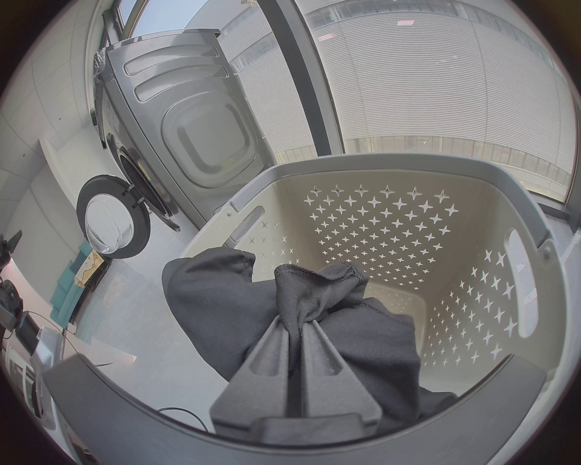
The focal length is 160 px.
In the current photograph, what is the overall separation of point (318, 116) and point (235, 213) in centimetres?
50.8

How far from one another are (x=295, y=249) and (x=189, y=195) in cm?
29.1

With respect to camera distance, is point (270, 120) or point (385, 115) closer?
point (385, 115)

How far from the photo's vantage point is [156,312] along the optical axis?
608mm

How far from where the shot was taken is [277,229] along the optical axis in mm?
313

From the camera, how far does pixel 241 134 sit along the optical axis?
43.8 centimetres

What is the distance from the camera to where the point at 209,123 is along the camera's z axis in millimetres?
346

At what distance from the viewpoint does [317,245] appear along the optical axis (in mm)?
381

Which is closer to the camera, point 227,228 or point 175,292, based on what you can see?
point 175,292

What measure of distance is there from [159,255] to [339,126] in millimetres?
1515

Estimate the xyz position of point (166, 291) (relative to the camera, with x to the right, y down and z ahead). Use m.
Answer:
(-0.119, 0.057, 0.121)

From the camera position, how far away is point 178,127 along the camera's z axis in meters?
0.283

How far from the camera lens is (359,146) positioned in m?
0.631

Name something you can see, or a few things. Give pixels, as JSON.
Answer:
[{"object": "dark garment", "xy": [229, 303]}]

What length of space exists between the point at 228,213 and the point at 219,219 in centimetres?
1.9

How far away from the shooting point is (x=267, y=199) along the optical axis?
0.282 m

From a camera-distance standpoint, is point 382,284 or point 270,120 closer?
point 382,284

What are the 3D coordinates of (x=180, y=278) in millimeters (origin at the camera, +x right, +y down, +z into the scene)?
(-105, 45, 128)
